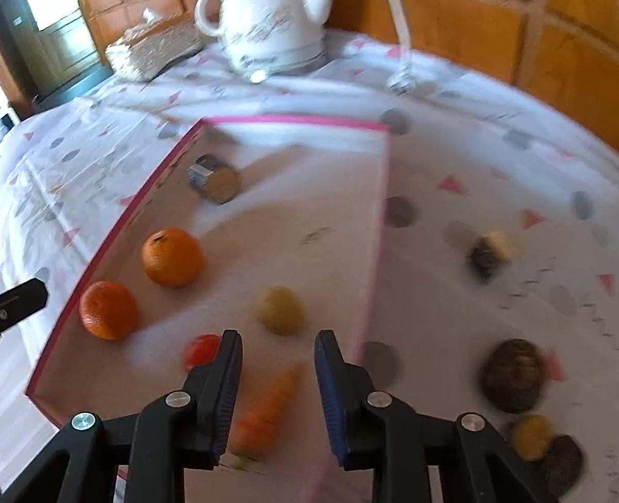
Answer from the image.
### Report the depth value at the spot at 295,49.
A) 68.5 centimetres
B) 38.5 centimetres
B)

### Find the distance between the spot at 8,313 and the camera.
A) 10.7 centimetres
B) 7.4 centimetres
A)

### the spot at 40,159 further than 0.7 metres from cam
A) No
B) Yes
A)

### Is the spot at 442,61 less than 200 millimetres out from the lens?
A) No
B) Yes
A)

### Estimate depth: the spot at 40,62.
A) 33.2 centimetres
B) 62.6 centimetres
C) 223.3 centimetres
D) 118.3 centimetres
C)

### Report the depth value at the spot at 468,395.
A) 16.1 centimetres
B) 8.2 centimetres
A)

